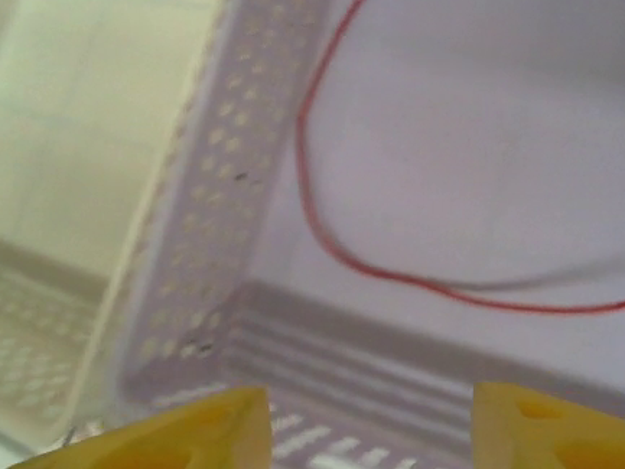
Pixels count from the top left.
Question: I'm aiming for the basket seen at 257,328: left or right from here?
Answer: Left, judging by the image.

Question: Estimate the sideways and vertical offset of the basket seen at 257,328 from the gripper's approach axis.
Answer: Go 5.8 centimeters left and 12.9 centimeters down.

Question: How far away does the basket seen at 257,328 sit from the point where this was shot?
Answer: I'd say 31.4 centimeters.

